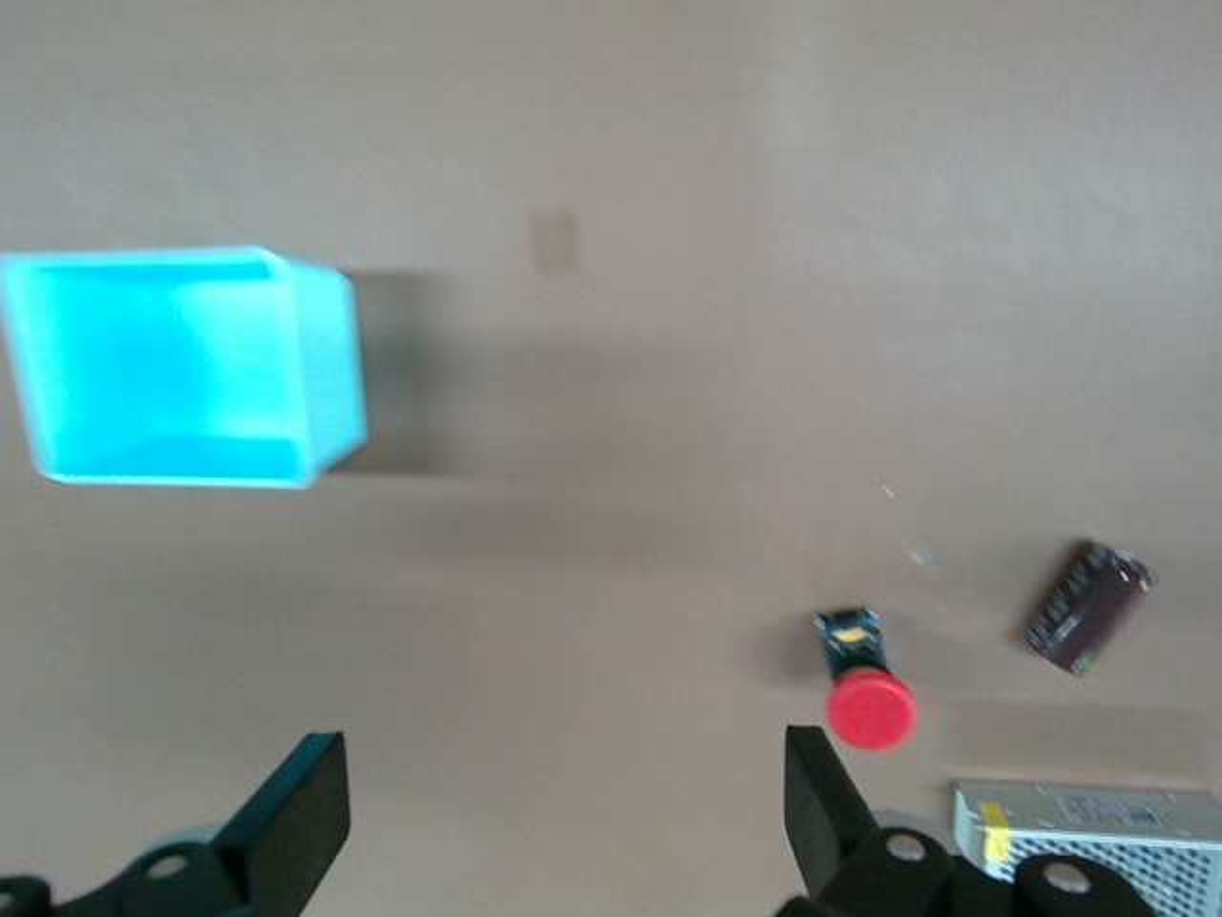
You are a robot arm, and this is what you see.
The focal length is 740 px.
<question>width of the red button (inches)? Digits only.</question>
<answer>1.5</answer>
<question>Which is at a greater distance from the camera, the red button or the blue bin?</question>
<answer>blue bin</answer>
